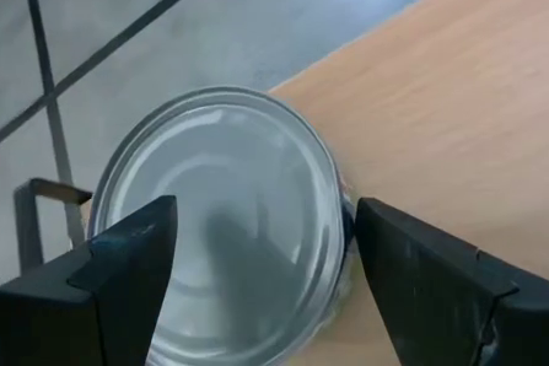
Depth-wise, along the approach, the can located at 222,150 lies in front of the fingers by 1.2 cm.
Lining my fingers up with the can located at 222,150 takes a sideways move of 1.2 cm left.
